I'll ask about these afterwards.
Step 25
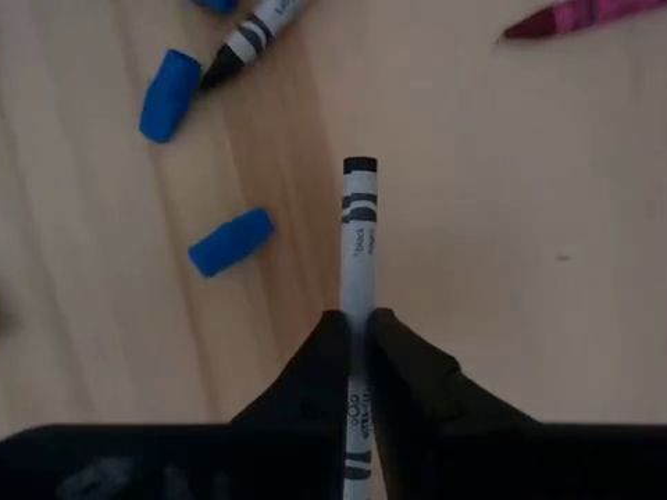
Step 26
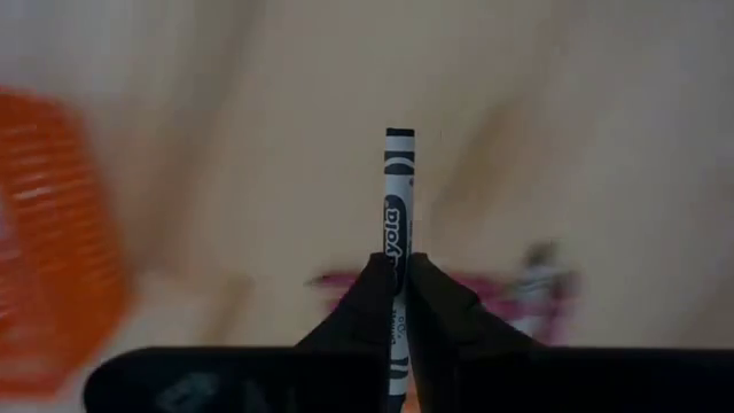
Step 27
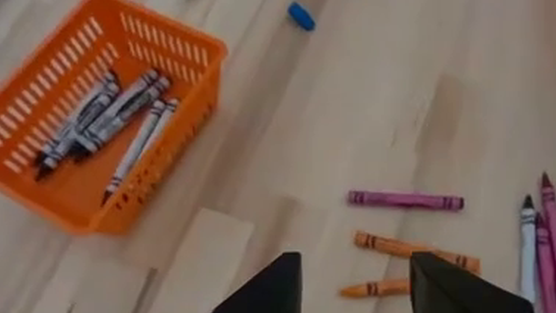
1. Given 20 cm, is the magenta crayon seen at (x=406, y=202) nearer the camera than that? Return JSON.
{"estimate": false}
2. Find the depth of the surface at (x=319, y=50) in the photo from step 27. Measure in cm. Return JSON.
{"estimate_cm": 39.0}
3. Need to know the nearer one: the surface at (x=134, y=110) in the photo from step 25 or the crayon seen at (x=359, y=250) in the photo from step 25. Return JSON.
{"estimate": "crayon seen at (x=359, y=250) in the photo from step 25"}
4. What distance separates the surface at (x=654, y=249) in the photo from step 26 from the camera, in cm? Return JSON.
{"estimate_cm": 16.3}
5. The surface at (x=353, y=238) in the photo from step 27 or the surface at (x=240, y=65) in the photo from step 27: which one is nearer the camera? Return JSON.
{"estimate": "surface at (x=353, y=238) in the photo from step 27"}
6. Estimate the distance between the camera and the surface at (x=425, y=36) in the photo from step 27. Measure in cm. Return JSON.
{"estimate_cm": 39.0}
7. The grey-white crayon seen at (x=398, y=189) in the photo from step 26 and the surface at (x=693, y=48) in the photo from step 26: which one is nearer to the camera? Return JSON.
{"estimate": "grey-white crayon seen at (x=398, y=189) in the photo from step 26"}
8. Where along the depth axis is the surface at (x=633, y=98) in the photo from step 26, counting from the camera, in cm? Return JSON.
{"estimate_cm": 15.0}
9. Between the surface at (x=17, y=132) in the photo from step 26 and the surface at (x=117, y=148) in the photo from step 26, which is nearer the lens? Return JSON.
{"estimate": "surface at (x=17, y=132) in the photo from step 26"}
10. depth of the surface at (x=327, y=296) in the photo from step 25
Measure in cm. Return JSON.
{"estimate_cm": 13.9}
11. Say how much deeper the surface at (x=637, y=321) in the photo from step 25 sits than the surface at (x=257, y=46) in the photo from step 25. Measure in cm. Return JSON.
{"estimate_cm": 2.3}
